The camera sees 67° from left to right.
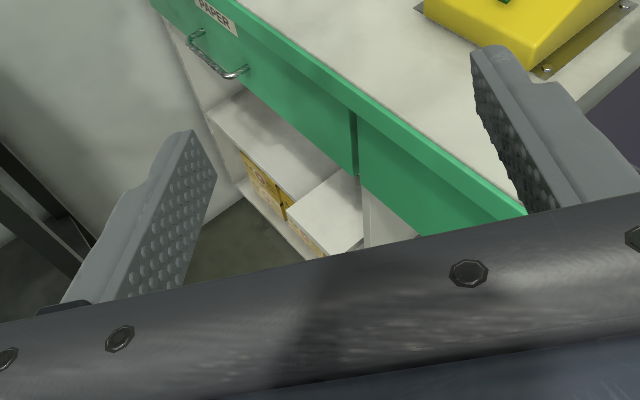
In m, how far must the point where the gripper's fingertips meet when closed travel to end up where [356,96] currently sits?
0.313

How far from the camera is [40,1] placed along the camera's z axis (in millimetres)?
795

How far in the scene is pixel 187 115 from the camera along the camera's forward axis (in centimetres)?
114.7

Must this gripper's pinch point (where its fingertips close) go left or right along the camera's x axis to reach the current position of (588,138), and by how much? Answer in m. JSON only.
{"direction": "right", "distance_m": 0.048}

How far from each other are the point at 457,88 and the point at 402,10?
0.421 feet

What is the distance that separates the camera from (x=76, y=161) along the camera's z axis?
1.024 meters

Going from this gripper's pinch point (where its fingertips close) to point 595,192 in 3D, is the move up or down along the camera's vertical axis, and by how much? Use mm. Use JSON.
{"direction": "down", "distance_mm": 24}

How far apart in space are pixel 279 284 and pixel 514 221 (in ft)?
0.111

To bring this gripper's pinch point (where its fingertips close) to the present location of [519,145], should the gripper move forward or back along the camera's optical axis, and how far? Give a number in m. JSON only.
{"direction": "back", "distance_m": 0.051}

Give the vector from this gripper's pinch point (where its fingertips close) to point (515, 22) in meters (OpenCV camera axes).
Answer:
(0.170, -0.132, 0.276)

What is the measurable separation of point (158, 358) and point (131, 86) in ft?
3.407

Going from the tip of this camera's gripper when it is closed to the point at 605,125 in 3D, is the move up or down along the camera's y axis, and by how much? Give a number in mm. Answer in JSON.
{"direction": "up", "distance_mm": 34}

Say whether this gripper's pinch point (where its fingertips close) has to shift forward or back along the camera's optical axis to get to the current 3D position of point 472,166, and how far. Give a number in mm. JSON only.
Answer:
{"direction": "forward", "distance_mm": 238}

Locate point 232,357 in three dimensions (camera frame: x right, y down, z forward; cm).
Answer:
(-1.1, 2.0, 6.2)

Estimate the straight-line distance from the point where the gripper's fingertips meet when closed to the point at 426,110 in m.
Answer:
0.296

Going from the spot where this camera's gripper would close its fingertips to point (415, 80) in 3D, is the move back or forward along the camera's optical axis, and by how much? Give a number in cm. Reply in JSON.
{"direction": "forward", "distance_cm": 29.8}

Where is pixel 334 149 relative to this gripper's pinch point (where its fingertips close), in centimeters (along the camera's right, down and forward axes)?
(1.5, -3.9, 46.9)

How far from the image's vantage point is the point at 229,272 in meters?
1.348

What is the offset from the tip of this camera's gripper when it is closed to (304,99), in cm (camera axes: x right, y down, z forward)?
(-2.3, -10.0, 45.0)

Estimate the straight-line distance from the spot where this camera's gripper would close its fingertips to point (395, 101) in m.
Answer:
0.300
